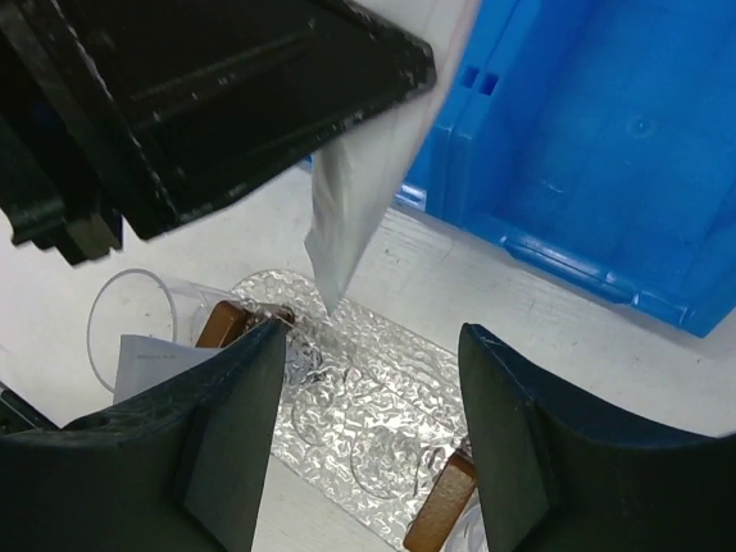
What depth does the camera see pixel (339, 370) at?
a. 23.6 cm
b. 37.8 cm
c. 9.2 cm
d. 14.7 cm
b.
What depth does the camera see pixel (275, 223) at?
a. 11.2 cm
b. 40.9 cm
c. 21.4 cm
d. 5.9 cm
b.
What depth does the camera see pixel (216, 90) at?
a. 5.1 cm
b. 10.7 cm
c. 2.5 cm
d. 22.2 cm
b.
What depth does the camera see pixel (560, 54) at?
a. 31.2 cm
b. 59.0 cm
a.
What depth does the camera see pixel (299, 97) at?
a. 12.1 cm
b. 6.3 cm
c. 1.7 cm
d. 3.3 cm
a.
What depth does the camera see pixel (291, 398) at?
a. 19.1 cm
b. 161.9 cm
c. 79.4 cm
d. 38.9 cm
d.
